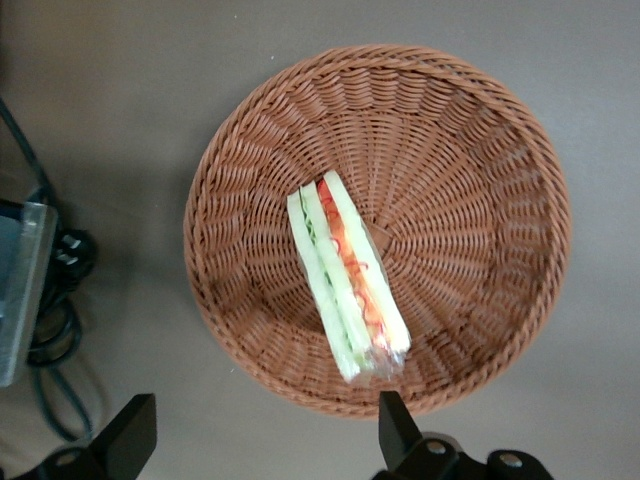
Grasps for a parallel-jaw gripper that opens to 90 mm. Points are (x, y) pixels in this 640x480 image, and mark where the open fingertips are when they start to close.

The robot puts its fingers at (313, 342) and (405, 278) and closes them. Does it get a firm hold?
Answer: Yes

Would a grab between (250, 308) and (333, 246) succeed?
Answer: No

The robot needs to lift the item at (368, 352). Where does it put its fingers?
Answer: [[306, 318], [401, 276]]

